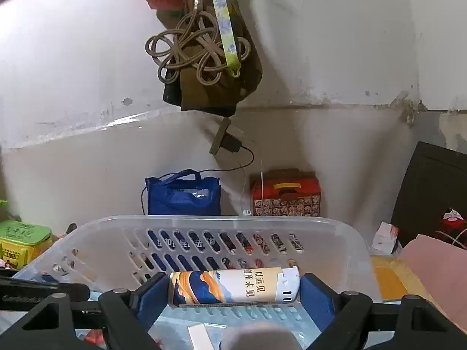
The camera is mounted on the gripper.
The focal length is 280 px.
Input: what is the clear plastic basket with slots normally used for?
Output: it's normally used for holding and storing loose items.
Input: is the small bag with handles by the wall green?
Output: no, the bag with handles by the wall is blue.
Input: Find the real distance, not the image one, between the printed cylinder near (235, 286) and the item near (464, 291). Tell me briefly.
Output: Roughly 705 mm in a straight line.
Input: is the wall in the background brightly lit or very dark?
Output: fairly brightly lit
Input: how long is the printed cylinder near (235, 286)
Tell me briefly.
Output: Best guess, 60 mm.
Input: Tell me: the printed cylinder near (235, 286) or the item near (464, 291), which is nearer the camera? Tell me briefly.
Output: The printed cylinder is closer to the camera.
